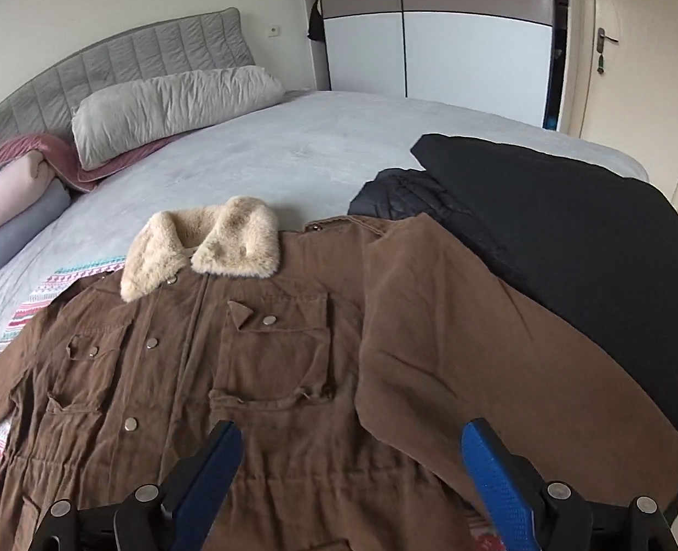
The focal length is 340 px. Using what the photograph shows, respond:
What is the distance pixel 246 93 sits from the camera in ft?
4.186

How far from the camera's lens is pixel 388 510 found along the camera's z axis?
0.631 feet

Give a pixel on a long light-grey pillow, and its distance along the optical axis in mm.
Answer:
(172, 108), 1123 mm

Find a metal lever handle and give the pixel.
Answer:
[601, 39]

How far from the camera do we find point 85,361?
353 millimetres

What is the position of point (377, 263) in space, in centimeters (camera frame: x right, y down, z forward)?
(3.9, -1.3, 34.7)

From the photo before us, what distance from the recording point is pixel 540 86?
4.417 ft

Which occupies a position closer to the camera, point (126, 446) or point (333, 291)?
point (126, 446)

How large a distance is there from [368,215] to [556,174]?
27.5 cm

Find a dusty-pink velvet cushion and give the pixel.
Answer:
[51, 157]

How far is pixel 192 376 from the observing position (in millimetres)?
317

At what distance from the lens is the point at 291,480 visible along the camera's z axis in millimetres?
225

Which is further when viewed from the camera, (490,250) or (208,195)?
(208,195)

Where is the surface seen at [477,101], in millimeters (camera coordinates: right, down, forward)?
(767, -1040, 1655)

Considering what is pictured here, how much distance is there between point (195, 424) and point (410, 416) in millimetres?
197

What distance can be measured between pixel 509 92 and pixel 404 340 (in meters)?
1.842

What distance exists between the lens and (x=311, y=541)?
0.609 feet

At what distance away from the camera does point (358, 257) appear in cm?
37.9

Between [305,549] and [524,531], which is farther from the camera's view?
[305,549]

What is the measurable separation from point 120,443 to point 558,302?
464 mm

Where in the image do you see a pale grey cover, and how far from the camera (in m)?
[331,141], 0.865 m

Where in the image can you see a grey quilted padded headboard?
(95, 75)
